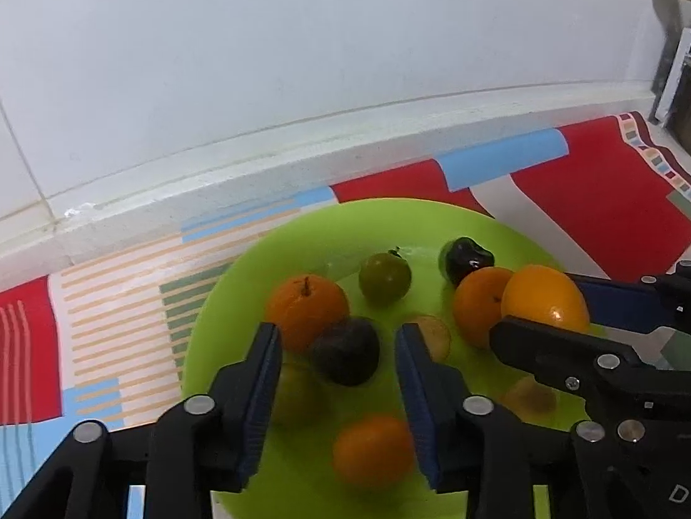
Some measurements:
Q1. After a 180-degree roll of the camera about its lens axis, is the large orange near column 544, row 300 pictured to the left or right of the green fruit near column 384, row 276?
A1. left

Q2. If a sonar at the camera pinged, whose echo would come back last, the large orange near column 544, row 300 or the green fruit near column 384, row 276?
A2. the green fruit

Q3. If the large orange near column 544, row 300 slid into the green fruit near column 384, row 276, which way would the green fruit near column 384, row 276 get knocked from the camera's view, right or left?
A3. left

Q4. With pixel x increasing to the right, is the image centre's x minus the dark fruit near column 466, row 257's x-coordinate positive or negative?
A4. negative

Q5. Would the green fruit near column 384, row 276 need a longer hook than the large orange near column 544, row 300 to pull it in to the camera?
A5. yes

